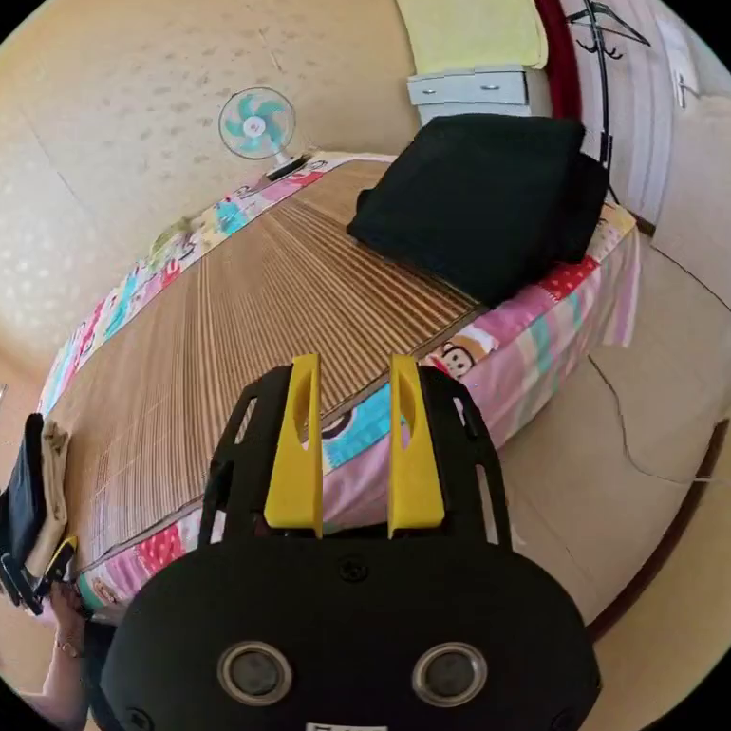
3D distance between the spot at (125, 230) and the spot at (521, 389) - 1710 mm
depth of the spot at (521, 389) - 250 mm
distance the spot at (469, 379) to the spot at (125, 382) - 664 mm
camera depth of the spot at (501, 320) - 248 mm
